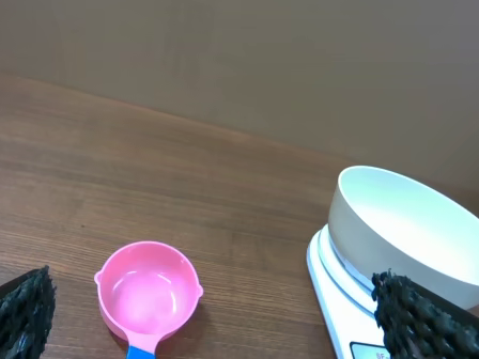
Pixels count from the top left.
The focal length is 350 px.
If an object at the centre and the white bowl located at x=420, y=236 were listed from right to left, would the white bowl located at x=420, y=236 be listed before or after the centre object?
before
Would the white scale located at x=335, y=294 be right of centre in a horizontally flipped copy of this image?
no
